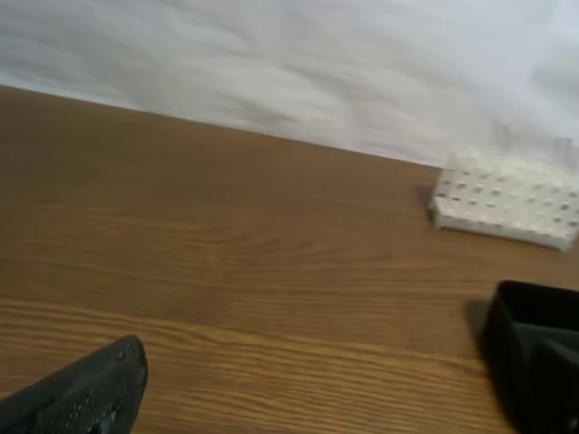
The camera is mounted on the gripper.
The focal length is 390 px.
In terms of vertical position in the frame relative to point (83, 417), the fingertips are further up.
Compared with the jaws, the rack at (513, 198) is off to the right.
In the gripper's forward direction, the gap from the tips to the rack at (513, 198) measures 0.370 m.
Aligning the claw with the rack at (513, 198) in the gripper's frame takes 0.192 m right and 0.113 m down.
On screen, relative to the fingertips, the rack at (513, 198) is higher.
